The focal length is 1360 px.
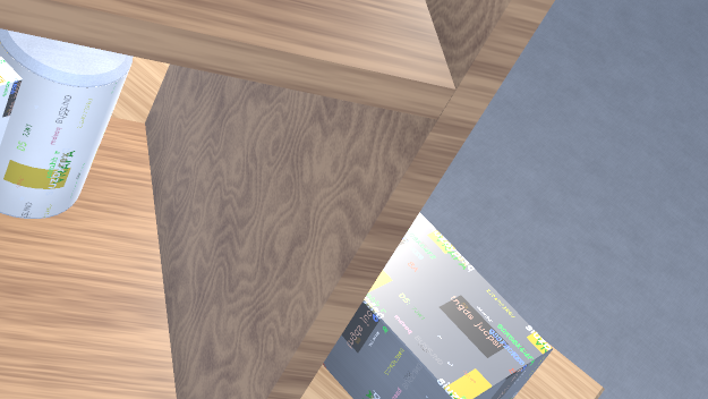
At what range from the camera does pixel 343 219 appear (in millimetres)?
561

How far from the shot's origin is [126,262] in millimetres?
775

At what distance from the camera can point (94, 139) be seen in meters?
0.744

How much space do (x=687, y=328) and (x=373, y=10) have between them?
6.363 feet

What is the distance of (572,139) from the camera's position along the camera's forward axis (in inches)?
102.53

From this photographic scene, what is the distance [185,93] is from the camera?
0.796 meters

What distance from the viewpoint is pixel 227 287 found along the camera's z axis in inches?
26.66

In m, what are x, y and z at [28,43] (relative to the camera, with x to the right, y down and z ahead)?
(-0.167, -0.080, 0.700)

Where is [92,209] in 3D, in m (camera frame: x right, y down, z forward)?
(-0.152, 0.006, 0.794)

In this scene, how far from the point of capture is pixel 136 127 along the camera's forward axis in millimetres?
860

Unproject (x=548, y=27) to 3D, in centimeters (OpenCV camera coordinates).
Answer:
(40.8, -35.9, 287.0)

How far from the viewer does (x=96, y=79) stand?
705 millimetres

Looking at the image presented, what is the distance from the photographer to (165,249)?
0.782m
